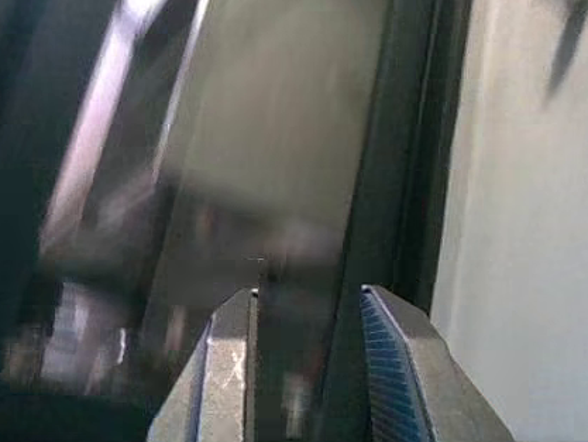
Input: Who's farther from the camera here, the point at (422,324) or the point at (382,254)?
Output: point at (382,254)
Input: Where along the depth axis is the point at (237,365), counting from the camera in cm? Just the number.
Output: 8.1
Input: Find the distance between the point at (423,93) and the camera. (Unit: cm) Just the number.
Output: 87.7
Input: Measure the point at (423,93) to the point at (237,365), straight line. (Unit: cm) Just the number.
Output: 84.8
Input: how far apart the point at (429,260) and the point at (292,48)
(Unit: cm) Just the number.
Output: 35.4
Input: Report the depth value at the point at (446,209). (Unit: cm) Just the number.
Output: 81.5
Input: Say the depth of the point at (292,48). (Unit: cm) Just the number.
Output: 81.2
